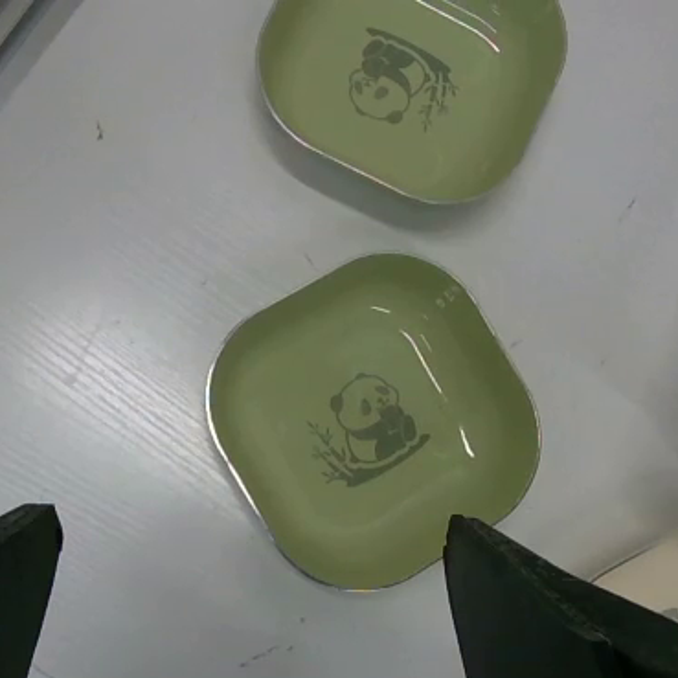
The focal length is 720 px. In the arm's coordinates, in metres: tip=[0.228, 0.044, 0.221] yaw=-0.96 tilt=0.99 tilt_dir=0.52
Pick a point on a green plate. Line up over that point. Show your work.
Green plate: pixel (372, 414)
Where the gripper would land: (208, 526)
Offset right in the picture ≈ 0.081 m
Offset up in the picture ≈ 0.057 m
Picture right, in the arm's axes = (cos(yaw), sin(yaw)) = (cos(-0.96), sin(-0.96)) = (0.574, -0.819)
Picture up, in the arm's axes = (-sin(yaw), cos(yaw)) = (0.819, 0.574)
Move = offset right · picture right + offset up · picture up = 0.081 · (0.574, -0.819) + 0.057 · (0.819, 0.574) = (0.093, -0.034) m
Target = tip + move = (0.228, 0.044) + (0.093, -0.034) = (0.321, 0.010) m
Distance to move = √(0.093² + (-0.034)²) = 0.099 m
Lined up to begin with (within 0.02 m)? 0.099 ≥ 0.02, so no
